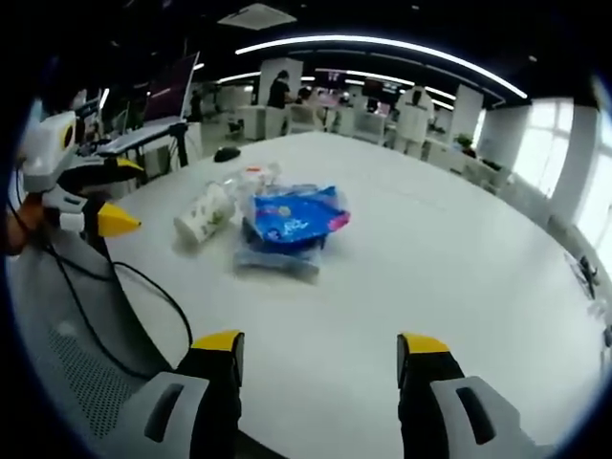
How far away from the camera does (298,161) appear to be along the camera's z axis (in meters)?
0.597

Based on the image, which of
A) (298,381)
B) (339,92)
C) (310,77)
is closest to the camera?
(298,381)

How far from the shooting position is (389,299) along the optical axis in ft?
0.759

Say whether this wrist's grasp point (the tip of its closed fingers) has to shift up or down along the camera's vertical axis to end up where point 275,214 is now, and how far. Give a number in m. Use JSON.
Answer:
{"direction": "up", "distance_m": 0.087}

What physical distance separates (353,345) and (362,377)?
3.6 cm

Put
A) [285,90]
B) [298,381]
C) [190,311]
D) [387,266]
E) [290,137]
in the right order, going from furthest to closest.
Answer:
[285,90], [290,137], [387,266], [190,311], [298,381]

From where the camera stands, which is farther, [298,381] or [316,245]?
[316,245]

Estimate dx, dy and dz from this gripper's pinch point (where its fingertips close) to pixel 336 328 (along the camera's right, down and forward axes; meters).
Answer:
(0.009, 0.038, 0.069)

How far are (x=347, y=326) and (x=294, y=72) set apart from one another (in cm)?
526.2

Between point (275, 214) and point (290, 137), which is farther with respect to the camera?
point (290, 137)

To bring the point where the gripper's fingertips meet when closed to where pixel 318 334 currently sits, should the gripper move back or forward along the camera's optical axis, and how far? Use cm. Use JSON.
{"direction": "forward", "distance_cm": 6.2}

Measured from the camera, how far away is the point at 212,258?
0.820 feet

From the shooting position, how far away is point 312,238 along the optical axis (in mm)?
252

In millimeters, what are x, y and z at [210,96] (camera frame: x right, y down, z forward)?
(-2473, -3361, 3365)

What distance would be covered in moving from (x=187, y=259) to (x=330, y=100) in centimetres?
362.2

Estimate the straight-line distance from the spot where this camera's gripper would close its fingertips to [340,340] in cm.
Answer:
7.6

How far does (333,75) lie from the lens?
2.594m

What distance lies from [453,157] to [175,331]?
3485 millimetres

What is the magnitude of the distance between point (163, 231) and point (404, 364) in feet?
1.221

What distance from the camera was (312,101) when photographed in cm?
228.2

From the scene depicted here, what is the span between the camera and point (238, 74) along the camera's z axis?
3.373 meters

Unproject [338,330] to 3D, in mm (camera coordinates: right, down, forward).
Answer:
(22, 94, 195)

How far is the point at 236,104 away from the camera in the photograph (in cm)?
368.5

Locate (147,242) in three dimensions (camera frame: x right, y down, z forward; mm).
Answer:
(-282, 5, 251)

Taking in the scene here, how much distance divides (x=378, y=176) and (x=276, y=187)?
338mm

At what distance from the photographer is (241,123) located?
3568mm

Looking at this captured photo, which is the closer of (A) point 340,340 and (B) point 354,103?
(A) point 340,340
